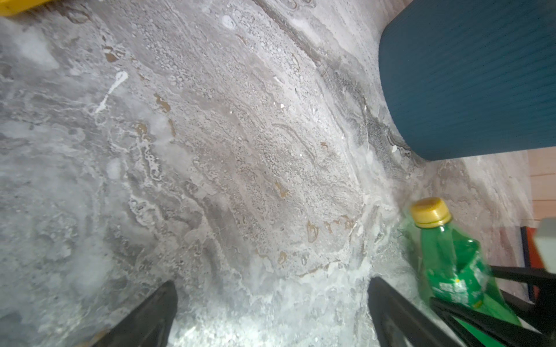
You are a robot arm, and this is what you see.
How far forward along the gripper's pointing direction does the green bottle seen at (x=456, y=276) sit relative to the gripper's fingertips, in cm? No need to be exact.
approx. 6 centimetres
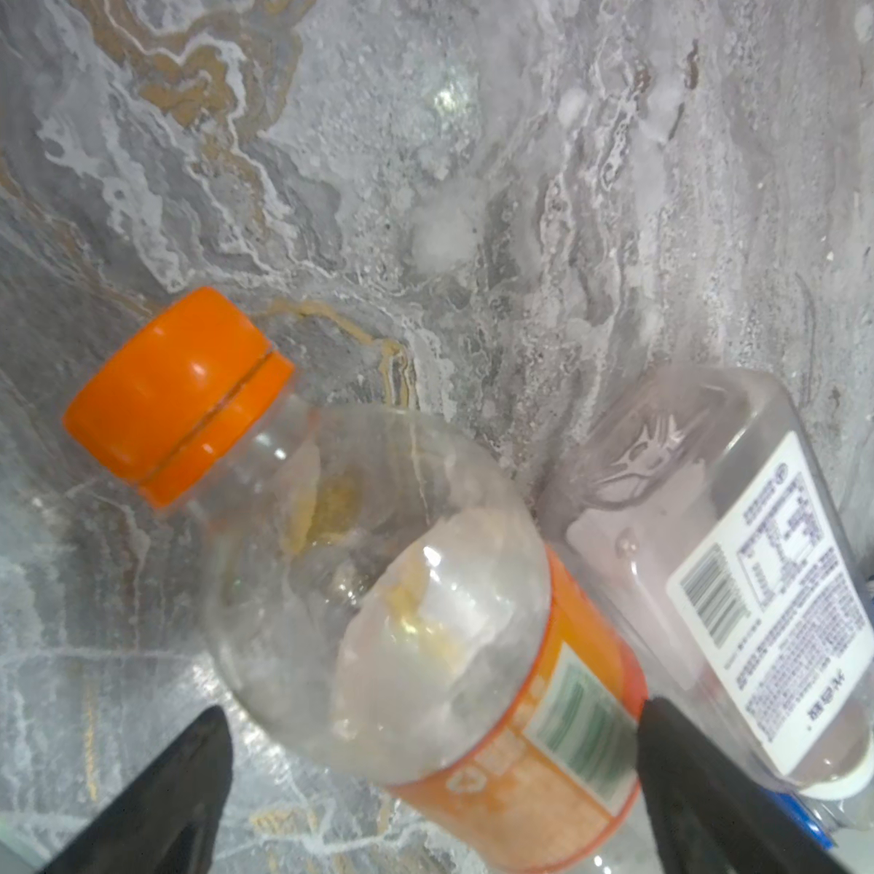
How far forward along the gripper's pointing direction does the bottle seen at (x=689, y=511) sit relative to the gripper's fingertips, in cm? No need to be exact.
approx. 4 centimetres
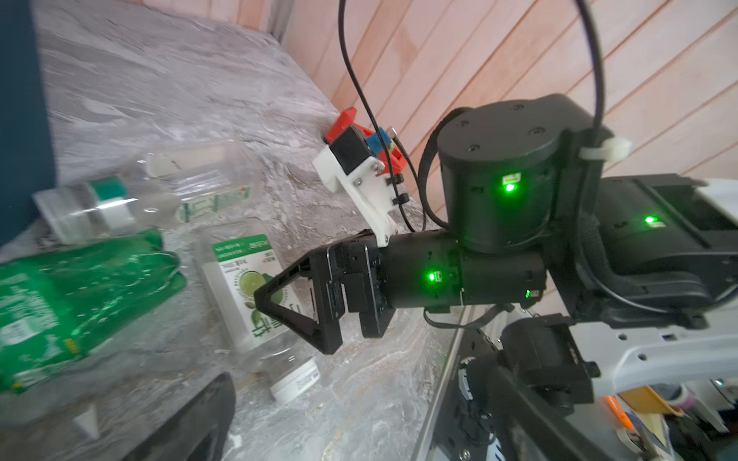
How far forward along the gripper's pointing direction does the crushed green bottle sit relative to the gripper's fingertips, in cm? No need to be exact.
approx. 7 centimetres
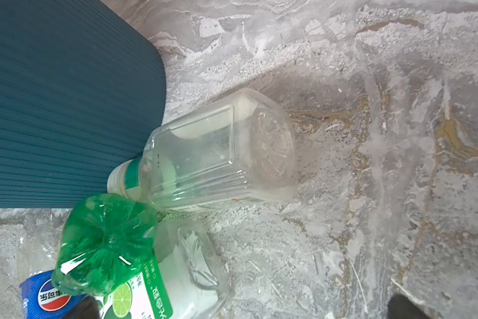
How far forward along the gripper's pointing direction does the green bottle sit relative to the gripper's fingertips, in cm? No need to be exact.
approx. 7 centimetres
